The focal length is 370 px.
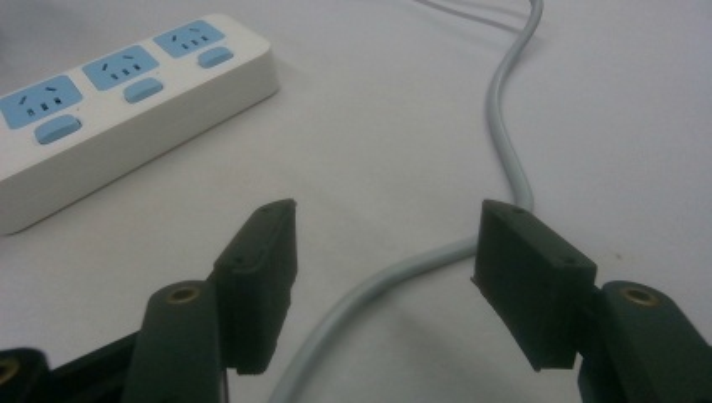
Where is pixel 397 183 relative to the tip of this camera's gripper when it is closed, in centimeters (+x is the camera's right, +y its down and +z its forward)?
(1.2, -1.5, 6.9)

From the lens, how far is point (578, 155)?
0.187 meters

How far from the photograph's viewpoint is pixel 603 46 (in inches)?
9.63

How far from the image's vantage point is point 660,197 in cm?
16.8

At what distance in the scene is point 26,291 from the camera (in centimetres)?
15.5

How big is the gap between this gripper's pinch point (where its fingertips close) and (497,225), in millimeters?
35

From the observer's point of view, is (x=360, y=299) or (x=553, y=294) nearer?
(x=553, y=294)

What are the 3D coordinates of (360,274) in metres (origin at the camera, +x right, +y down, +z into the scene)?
(0.002, 0.031, 0.152)

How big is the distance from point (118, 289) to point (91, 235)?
36 millimetres

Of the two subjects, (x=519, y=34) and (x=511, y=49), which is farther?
(x=519, y=34)

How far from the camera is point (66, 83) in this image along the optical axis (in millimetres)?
196

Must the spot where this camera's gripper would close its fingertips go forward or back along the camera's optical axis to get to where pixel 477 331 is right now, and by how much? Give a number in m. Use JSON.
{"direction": "forward", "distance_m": 0.023}

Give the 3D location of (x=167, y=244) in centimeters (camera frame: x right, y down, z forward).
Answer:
(-8.6, 2.0, 16.6)

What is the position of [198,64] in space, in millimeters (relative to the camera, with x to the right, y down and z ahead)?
(-87, -76, 201)

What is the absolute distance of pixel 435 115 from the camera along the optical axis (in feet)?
0.692

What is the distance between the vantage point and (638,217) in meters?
0.162

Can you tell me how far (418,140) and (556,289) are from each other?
5.50 inches

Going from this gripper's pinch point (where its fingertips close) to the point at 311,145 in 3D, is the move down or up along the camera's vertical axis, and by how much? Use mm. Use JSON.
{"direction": "up", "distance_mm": 37}

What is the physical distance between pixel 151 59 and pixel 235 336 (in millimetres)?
196

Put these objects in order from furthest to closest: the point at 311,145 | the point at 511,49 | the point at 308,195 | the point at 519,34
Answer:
1. the point at 519,34
2. the point at 511,49
3. the point at 311,145
4. the point at 308,195

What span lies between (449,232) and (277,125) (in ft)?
0.380

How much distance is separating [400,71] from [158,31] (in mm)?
200

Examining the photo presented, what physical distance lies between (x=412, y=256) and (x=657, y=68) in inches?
8.25

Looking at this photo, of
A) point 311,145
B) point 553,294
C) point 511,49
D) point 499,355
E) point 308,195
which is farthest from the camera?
point 511,49

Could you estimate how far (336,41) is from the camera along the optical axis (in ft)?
0.871

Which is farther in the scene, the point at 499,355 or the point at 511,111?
the point at 511,111

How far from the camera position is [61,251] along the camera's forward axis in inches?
6.56
